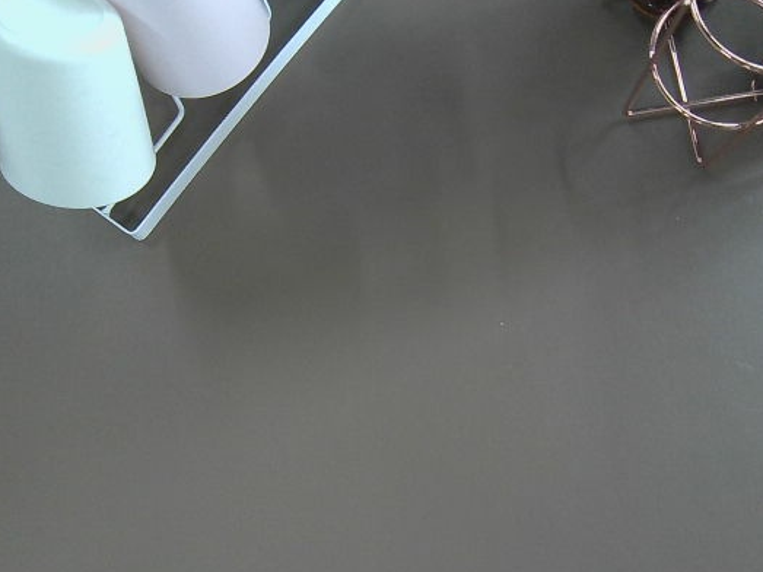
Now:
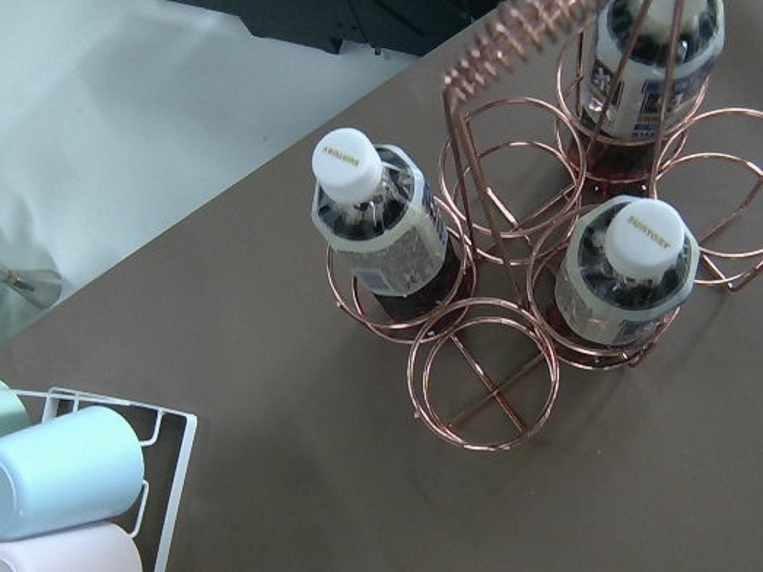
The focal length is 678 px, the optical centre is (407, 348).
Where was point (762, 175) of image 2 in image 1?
out of view
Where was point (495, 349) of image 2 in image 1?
[706, 68]
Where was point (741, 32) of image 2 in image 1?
out of view
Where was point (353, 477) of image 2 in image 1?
[497, 127]
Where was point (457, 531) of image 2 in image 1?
[584, 226]
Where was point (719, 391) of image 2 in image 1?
out of view
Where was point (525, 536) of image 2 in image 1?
[652, 260]
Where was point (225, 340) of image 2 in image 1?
out of view
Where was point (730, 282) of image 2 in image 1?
out of view
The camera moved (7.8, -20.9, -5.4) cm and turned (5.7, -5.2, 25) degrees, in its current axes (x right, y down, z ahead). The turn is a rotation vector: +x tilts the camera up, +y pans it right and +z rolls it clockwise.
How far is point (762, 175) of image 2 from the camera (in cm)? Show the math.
In image 1: out of view, so can't triangulate
Estimated depth ≈ 47.0 cm
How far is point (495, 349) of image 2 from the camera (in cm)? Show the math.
In image 1: (706, 68)
Lens distortion: small
Without the rotation = (706, 68) rotated by (-5.7, 5.2, -25) degrees = (632, 23)
Shift in y = 23 − 349 = -326 px
Pixels from centre = 23 − 348 = -325 px
Depth = (focal length × move down − pixels from centre × move ahead) ÷ shift = (678 × (-20.9) − (-325) × (-5.4)) ÷ (-326) = (-14170.2 − 1755) ÷ (-326) = -15925.2 ÷ (-326) = 48.9 cm
